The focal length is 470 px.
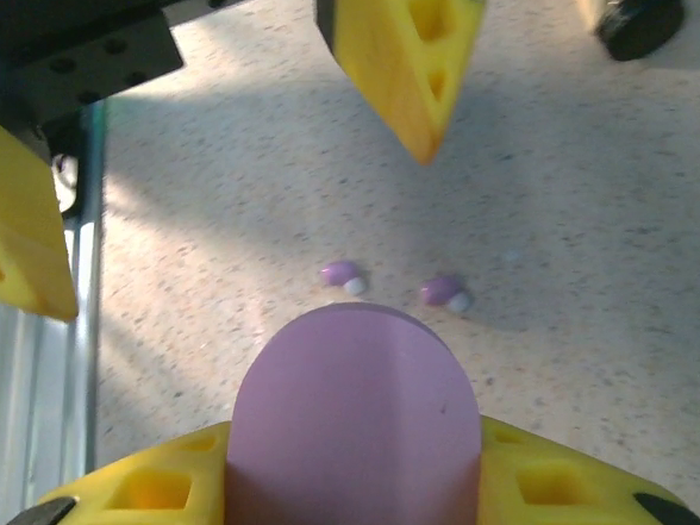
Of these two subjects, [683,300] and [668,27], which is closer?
[683,300]

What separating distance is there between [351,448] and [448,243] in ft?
0.735

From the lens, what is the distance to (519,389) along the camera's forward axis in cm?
24.7

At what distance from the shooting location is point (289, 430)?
0.071 meters

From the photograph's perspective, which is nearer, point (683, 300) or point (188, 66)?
point (683, 300)

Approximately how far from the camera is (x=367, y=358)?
0.071m

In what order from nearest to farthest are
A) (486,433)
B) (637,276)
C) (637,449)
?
1. (486,433)
2. (637,449)
3. (637,276)

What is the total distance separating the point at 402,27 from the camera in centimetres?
10.5

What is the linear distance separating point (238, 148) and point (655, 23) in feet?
0.883

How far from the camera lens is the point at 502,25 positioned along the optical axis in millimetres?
320

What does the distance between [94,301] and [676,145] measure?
390mm

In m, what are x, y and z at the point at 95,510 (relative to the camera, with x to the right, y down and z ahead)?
(-0.033, 0.032, 0.059)

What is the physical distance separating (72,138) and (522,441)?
1.399 ft

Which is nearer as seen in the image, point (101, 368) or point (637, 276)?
point (637, 276)

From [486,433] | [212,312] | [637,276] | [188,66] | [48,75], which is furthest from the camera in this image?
[188,66]

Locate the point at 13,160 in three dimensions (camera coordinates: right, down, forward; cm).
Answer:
(-8.1, -2.5, 11.1)

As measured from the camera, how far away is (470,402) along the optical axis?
71 millimetres

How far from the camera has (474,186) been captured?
289mm

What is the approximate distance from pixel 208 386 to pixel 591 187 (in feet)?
0.854

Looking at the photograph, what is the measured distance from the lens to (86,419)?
1.001 feet

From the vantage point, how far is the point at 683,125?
0.879 feet

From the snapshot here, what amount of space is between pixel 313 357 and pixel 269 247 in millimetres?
247

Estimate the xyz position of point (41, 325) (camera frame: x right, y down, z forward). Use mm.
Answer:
(-231, 47, 341)
